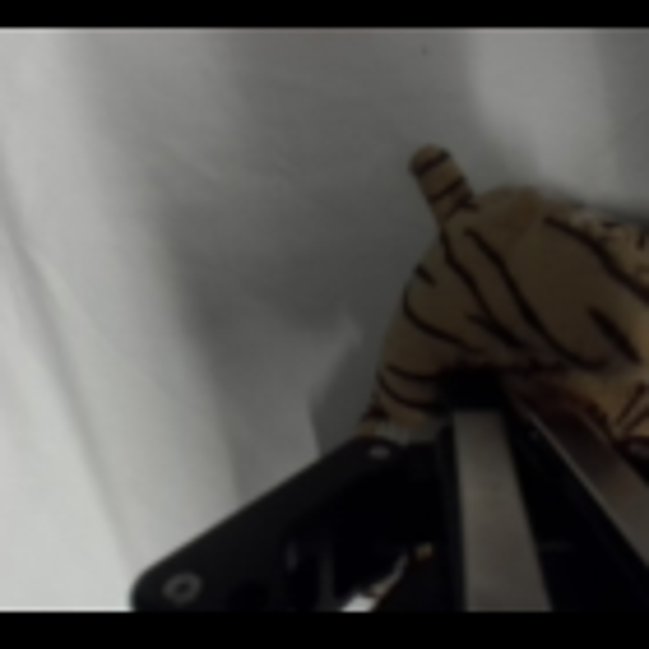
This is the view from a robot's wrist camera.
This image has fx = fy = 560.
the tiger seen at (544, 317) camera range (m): 0.140
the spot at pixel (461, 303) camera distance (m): 0.150
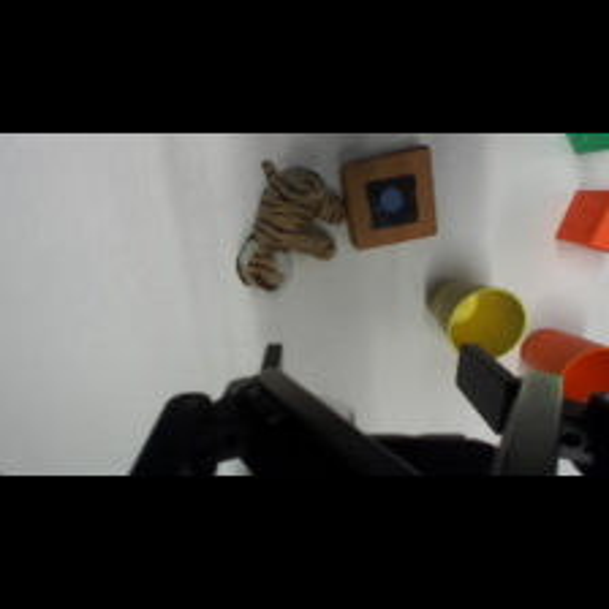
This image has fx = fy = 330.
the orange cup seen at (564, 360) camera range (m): 0.358
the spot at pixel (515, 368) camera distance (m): 0.434
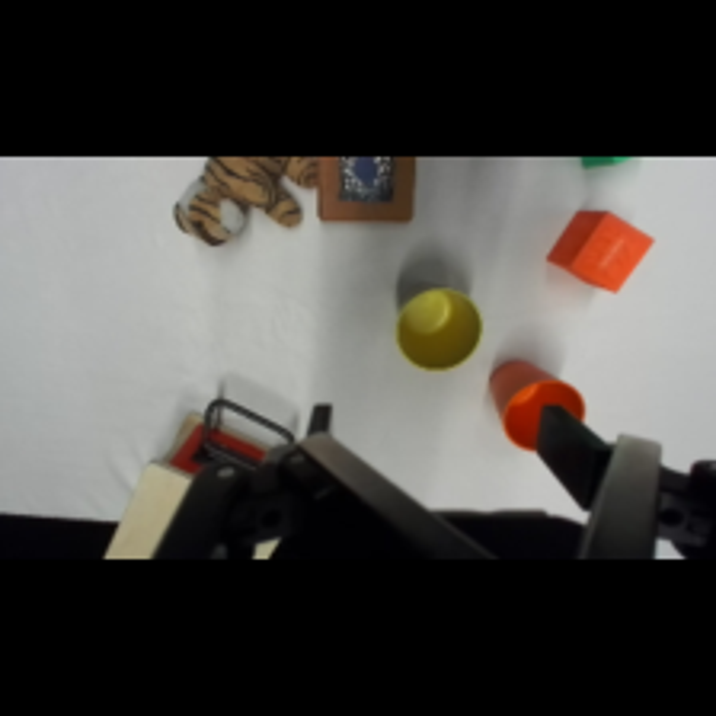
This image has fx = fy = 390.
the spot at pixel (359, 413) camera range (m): 0.474
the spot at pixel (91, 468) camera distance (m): 0.501
